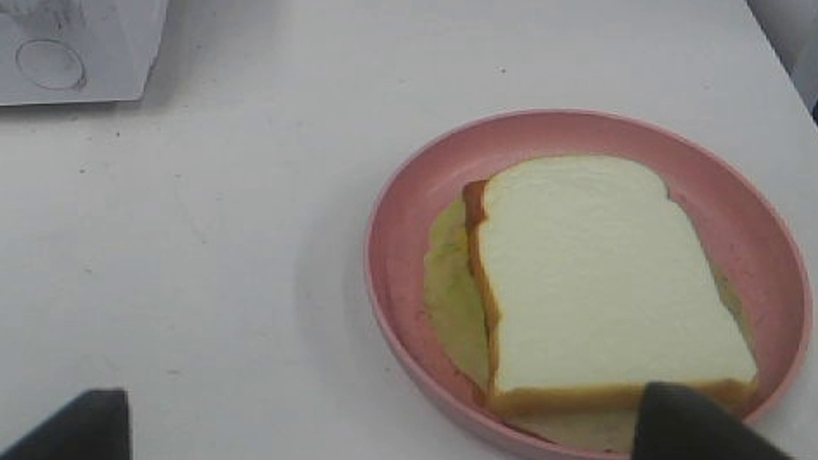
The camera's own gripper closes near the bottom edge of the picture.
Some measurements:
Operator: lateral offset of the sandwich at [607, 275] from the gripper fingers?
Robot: Right 0.105 meters
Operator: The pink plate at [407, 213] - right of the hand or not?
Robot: Yes
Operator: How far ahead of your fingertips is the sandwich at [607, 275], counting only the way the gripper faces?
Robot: 0.245 meters
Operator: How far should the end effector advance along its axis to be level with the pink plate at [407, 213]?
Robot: 0.319 meters
